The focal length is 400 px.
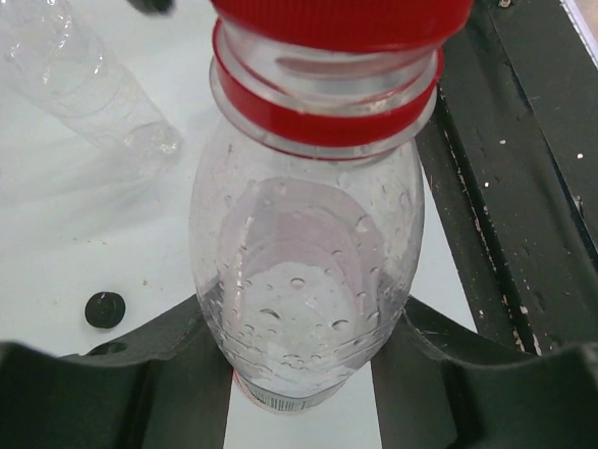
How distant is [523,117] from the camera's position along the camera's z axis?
309 millimetres

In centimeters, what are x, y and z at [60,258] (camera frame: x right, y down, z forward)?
(-21.5, 3.1, 36.2)

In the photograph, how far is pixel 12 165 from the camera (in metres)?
0.403

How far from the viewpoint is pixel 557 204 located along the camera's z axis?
0.937 ft

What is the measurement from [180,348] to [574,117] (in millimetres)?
339

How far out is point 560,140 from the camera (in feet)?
0.972

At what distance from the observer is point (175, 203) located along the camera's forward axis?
35.3cm

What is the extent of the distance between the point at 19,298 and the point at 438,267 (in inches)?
14.24

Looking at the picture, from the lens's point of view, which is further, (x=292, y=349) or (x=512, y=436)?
(x=292, y=349)

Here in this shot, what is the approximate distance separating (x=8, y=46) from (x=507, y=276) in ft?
1.127

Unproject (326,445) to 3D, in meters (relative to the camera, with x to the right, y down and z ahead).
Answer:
(0.019, 0.155, 0.277)

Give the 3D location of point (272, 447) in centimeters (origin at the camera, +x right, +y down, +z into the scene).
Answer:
(-1.9, 16.0, 28.3)

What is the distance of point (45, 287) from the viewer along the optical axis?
357 mm

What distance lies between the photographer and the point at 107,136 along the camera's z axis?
1.015 feet

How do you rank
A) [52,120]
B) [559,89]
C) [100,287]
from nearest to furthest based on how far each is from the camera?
1. [559,89]
2. [100,287]
3. [52,120]

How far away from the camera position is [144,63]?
0.405m

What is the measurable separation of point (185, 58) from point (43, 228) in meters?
0.211

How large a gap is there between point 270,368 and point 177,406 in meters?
0.030

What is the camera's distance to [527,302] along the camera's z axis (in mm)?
273

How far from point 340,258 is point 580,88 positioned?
12.75 inches

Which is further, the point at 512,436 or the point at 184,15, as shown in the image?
the point at 184,15

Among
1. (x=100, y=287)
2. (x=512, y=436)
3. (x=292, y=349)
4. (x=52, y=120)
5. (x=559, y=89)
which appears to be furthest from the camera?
(x=52, y=120)

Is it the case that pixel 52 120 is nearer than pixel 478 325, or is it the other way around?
pixel 478 325
